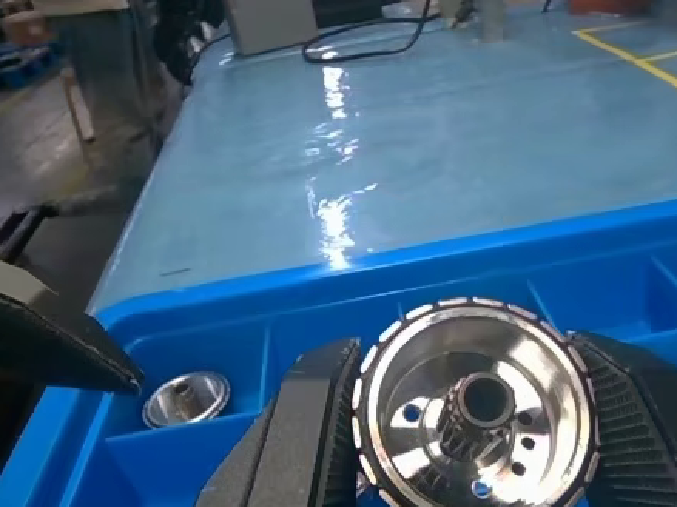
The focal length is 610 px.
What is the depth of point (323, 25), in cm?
92.8
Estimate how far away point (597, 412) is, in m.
0.085
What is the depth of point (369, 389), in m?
0.086
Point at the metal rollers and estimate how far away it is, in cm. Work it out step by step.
Location: (474, 421)
Edge pixels: (358, 444), (590, 401)
Apparent size = sqrt((590 - 358)^2 + (444 - 401)^2) = 236 px
Actual size ≈ 3.3 cm
Distance from the camera = focal length * actual size / apparent size = 610 * 3.3 / 236 = 8.5 cm
